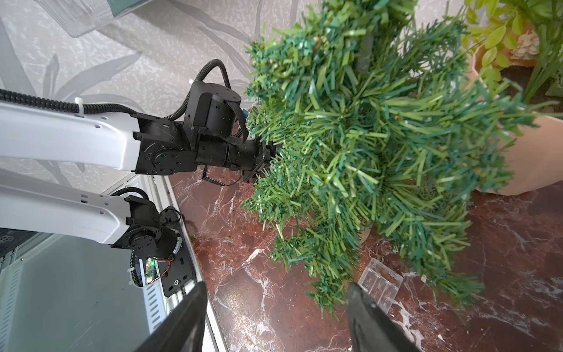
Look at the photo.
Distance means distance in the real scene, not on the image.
Kindly provide the distance between pixel 242,339 and pixel 480,216. Round it.
0.46 metres
Does pixel 115,116 appear closer to the camera than pixel 242,48 in this picture? (yes/no)
yes
Is pixel 242,339 more distant from the camera than 0.7 metres? (yes/no)
no
